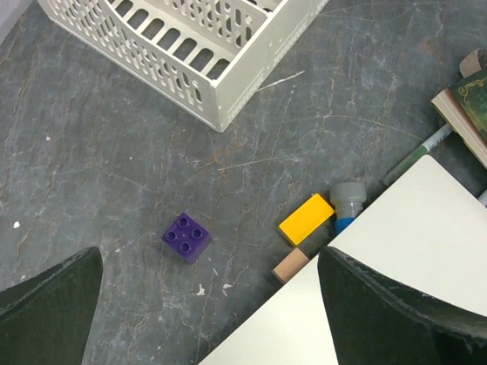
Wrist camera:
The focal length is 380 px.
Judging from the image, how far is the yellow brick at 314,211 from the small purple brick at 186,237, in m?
around 0.124 m

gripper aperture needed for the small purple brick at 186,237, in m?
around 0.036 m

